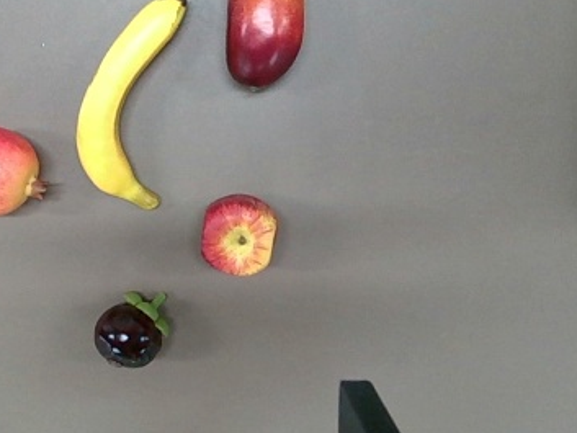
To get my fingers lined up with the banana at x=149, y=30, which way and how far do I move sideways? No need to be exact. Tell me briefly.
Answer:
Close to 30 mm to the left.
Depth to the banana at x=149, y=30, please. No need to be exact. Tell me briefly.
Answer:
Around 531 mm.
